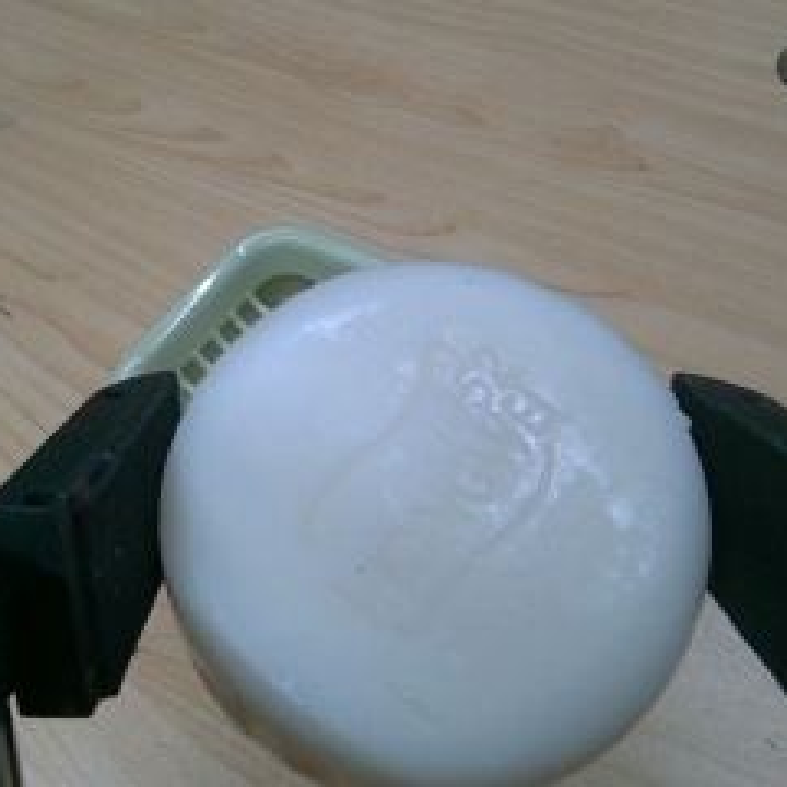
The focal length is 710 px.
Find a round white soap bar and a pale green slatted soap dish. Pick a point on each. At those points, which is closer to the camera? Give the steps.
Round white soap bar: pixel (434, 493), depth ~ 7.7 cm
Pale green slatted soap dish: pixel (290, 257), depth ~ 22.1 cm
Compare the depths: 7.7 < 22.1
Closer: round white soap bar
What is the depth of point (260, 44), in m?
0.34
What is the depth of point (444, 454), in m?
0.08
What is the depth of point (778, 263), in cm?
23.3
